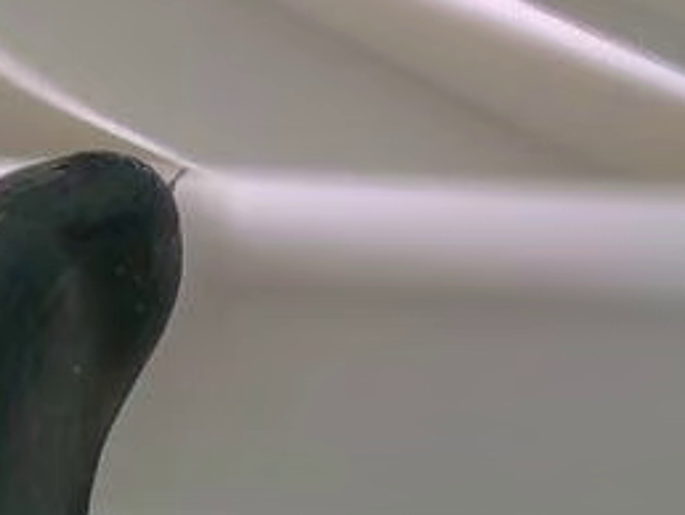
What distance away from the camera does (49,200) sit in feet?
0.27

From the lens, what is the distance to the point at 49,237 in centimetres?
7.7

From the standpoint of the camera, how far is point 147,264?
9.3 centimetres

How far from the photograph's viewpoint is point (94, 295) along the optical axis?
8.2cm

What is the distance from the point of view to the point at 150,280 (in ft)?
0.31

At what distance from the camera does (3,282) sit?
0.07m

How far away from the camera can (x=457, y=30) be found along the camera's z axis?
0.19 metres
